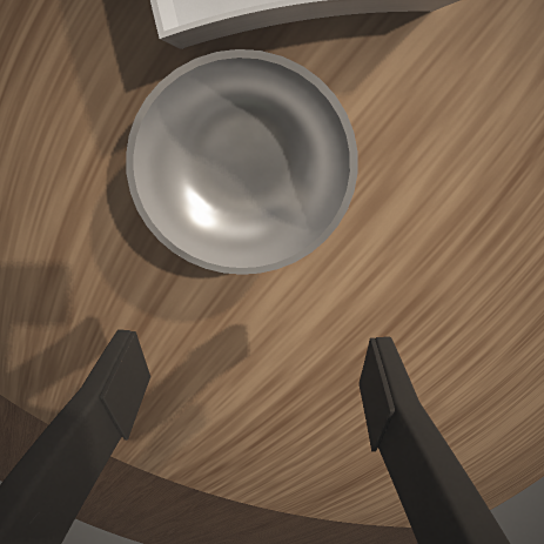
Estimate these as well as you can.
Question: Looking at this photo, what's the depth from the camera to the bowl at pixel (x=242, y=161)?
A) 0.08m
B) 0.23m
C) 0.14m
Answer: C

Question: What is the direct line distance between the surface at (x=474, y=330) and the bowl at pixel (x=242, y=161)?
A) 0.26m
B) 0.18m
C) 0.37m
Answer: B

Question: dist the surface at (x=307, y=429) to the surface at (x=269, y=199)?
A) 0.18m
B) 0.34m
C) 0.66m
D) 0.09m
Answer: A

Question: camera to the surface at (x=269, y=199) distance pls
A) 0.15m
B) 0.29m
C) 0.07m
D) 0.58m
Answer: A

